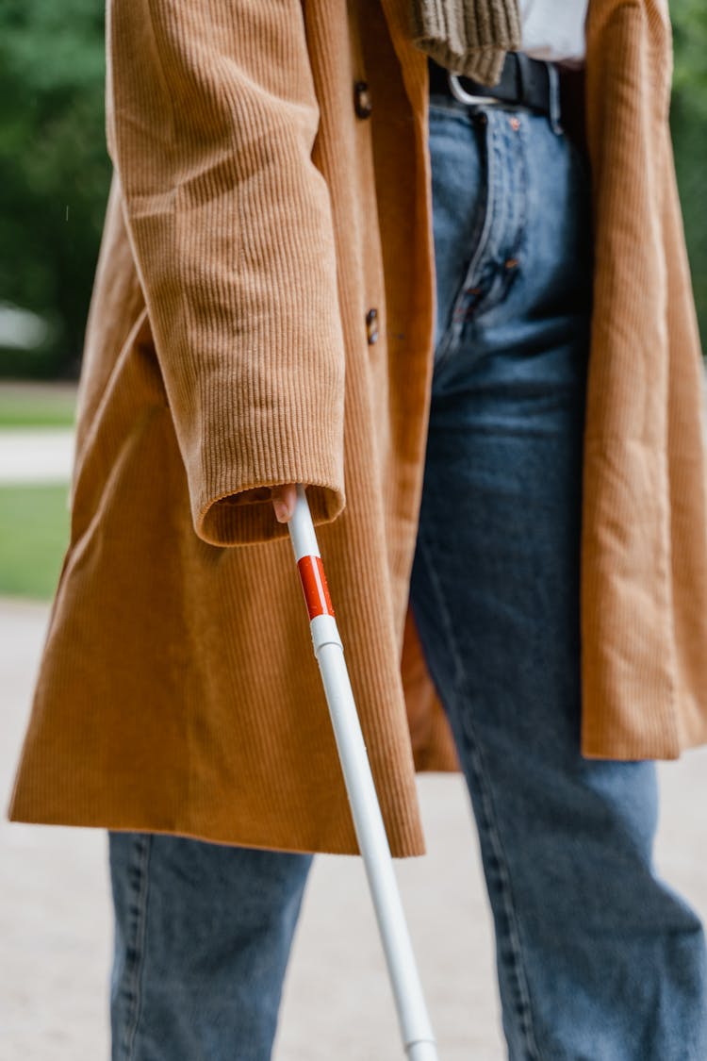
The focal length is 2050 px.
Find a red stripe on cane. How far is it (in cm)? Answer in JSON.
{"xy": [315, 586], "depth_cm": 146.8}
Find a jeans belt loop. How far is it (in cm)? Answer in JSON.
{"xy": [554, 98], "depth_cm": 177.9}
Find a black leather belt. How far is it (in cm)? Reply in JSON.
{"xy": [510, 85], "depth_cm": 173.0}
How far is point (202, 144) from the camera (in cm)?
155.8
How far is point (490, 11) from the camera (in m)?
1.650
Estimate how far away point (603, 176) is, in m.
1.779
